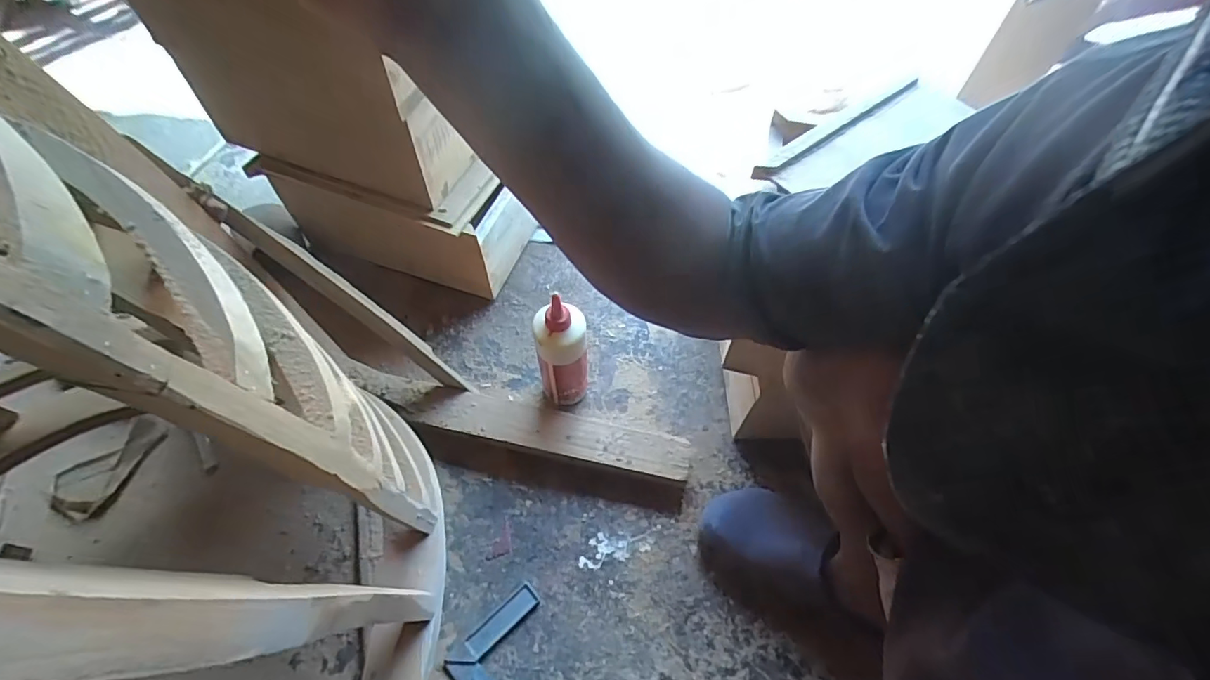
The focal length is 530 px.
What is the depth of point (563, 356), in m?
0.678
